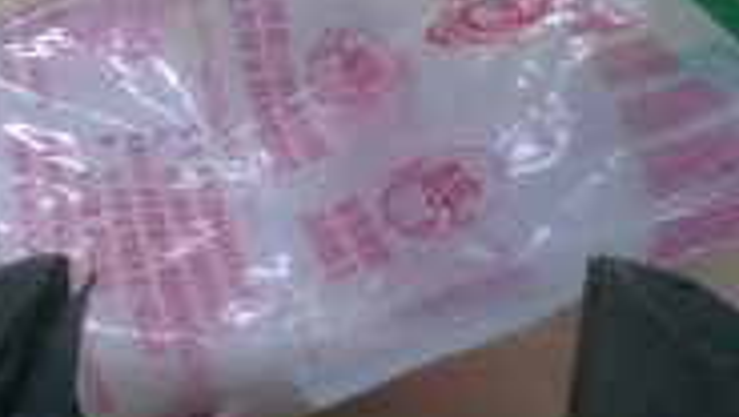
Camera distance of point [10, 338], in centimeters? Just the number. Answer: 7.6
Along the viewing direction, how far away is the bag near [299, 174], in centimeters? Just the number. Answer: 14.6
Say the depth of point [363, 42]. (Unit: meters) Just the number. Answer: 0.165
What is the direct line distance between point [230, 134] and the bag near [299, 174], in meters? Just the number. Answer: 0.016
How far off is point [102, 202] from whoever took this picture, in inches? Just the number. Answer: 5.6
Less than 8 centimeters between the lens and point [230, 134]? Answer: no
